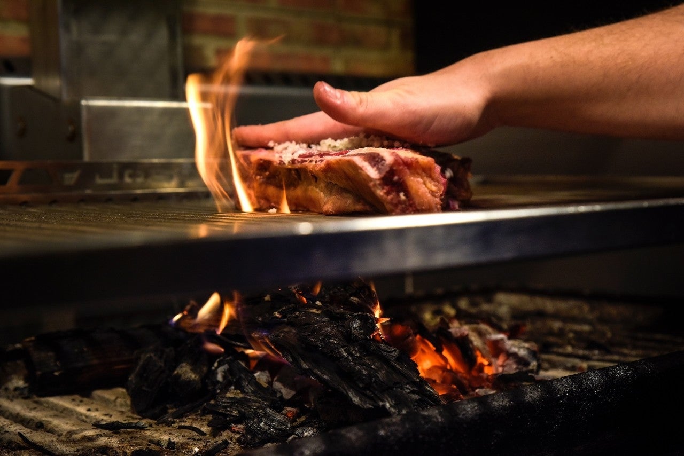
Of the two, the charred wood log near (337, 345) and the spot at pixel (643, 317), the one nearest the camera is the charred wood log near (337, 345).
Seen from the camera, the spot at pixel (418, 346) lies further off than the spot at pixel (582, 239) by about 204 mm.
The direct distance between the spot at pixel (643, 317) and the steak near (356, 179) works out to 493 mm.
In this image, the depth of the steak near (356, 179) is roughly 746 mm.
Measured in 3D, the distance from the spot at pixel (582, 239) to the charred wood log near (337, 345) is 187 mm.
From where the picture was taken, the spot at pixel (673, 386) is about 782 mm away.
As the crow flies, the spot at pixel (418, 346) to the spot at pixel (673, 386) is 190 mm.
